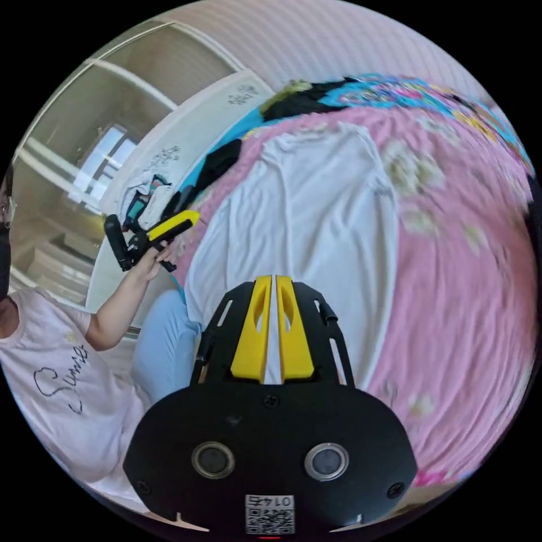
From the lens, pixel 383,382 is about 0.139m away.
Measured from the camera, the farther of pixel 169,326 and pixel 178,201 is pixel 178,201.
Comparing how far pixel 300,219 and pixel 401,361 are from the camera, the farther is pixel 300,219.
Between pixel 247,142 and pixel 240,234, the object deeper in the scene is pixel 247,142.
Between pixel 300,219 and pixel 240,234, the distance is 0.148m.
